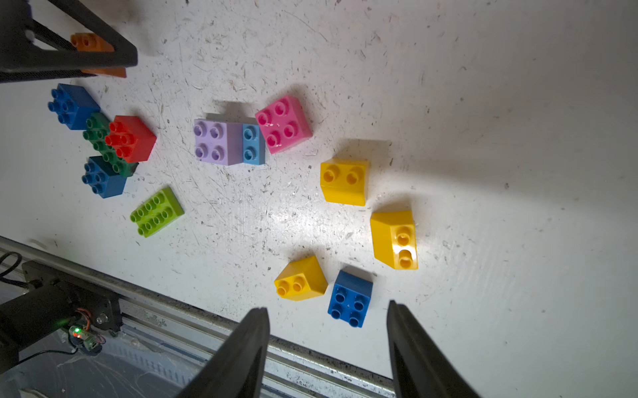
Along where the gripper points, the separation between its tips and the yellow brick at column 390, row 226 is 6.4 centimeters.
Along where the gripper points, the separation between its tips and the matte lilac square brick at column 218, row 136 is 10.7 centimeters.
Along where the gripper points, the separation between its tips and the pink square studded plastic brick at column 282, row 120 is 10.9 centimeters.
Along where the gripper points, the separation between its tips and the blue brick at column 353, row 289 is 7.2 centimeters.
